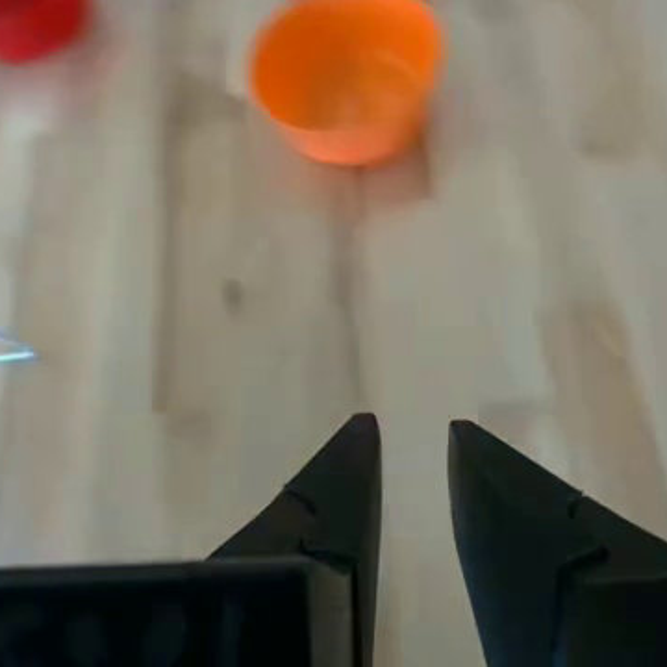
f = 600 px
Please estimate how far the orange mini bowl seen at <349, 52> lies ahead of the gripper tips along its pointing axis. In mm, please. ~346 mm
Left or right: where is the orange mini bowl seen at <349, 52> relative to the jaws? left
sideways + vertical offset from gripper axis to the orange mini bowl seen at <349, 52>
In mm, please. 22 mm left and 99 mm up
